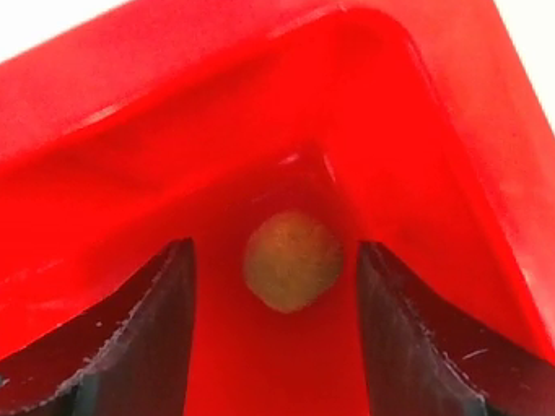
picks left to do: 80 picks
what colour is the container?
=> the container is bright red.
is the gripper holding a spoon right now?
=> no, there's no spoon.
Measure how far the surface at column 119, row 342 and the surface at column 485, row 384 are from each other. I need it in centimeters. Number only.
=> 5.3
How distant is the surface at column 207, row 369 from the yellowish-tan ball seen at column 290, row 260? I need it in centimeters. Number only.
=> 3.9
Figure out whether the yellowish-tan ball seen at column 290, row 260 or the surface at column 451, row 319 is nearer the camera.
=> surface at column 451, row 319
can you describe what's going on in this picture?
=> a small round yellowish-tan object sits near the corner of a red container. two dark gripper fingers reach in from the bottom, one on each side of it. bits of a white background show outside the container.
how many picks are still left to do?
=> there are 80 picks left to do.
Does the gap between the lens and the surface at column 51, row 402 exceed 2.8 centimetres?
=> yep
